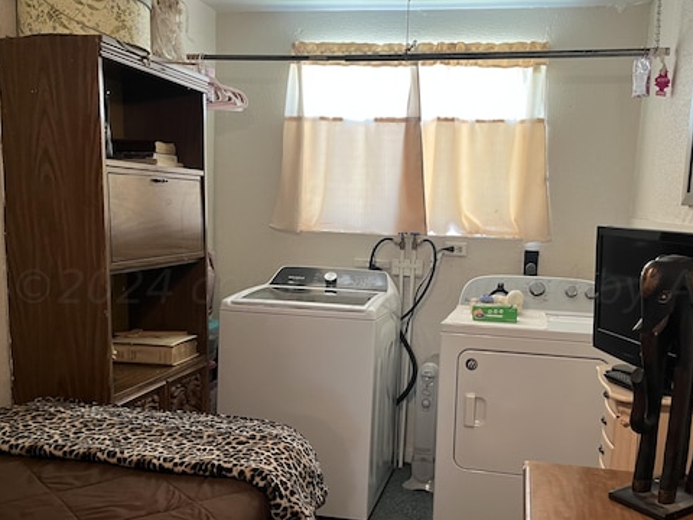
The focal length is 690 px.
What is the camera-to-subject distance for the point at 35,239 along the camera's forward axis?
221 centimetres

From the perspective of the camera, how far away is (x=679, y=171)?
2.36 metres

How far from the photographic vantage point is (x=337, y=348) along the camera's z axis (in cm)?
290

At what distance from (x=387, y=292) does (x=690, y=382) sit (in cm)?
203

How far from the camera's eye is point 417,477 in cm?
335

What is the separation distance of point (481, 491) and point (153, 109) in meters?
2.04

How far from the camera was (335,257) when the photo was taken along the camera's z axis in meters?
3.65

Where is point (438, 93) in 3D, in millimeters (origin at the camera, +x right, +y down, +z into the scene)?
(451, -815, 3394)

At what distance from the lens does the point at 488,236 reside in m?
3.38

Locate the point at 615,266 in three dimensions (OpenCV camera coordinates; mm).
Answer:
(814, 19, 2043)

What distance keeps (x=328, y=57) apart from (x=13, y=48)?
1.38 metres

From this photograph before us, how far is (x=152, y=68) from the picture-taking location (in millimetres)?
2357

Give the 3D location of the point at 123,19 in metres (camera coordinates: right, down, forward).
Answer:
(-0.69, -0.75, 2.23)

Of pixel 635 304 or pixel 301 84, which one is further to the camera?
pixel 301 84

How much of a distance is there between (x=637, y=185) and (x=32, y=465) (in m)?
2.72

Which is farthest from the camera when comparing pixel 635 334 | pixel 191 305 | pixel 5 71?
pixel 191 305

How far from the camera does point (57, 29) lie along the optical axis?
2.16 m

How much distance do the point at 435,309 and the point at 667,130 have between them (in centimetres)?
143

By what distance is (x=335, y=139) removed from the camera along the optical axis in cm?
350

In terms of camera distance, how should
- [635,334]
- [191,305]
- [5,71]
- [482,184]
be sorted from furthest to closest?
[482,184], [191,305], [5,71], [635,334]

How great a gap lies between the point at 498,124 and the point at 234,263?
5.18 ft

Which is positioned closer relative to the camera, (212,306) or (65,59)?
(65,59)

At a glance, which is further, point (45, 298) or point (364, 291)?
point (364, 291)
